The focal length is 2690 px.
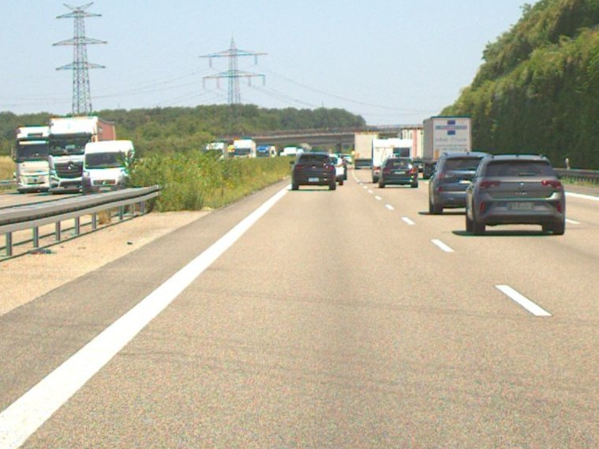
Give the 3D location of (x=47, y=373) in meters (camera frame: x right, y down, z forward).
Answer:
(-1.75, 1.03, 18.79)

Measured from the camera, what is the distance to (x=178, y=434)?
14.6 m

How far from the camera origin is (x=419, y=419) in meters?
15.5

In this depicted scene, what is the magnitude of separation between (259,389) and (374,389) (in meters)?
0.75

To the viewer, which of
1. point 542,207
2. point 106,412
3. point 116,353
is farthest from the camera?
point 542,207

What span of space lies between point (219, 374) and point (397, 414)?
3.22 metres

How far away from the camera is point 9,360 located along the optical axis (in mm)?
19499

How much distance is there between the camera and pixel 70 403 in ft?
53.9

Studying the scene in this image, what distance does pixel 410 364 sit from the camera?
19536mm

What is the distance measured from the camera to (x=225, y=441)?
14.3 m

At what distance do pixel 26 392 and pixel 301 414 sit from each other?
2.14 metres

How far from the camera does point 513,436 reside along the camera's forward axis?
1450 cm

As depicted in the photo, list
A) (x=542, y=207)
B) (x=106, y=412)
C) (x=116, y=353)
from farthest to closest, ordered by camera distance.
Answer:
(x=542, y=207), (x=116, y=353), (x=106, y=412)

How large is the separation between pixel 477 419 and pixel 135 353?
547cm

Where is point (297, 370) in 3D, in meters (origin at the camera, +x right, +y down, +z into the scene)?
(-0.01, 1.02, 19.03)

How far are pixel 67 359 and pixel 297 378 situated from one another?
2.25 metres

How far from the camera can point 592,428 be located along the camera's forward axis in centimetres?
1504

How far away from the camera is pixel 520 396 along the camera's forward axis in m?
17.0

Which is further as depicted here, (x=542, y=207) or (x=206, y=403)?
(x=542, y=207)

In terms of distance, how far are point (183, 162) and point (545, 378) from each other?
194 feet

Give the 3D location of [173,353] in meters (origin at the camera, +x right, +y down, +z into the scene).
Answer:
(-0.96, 0.97, 20.49)
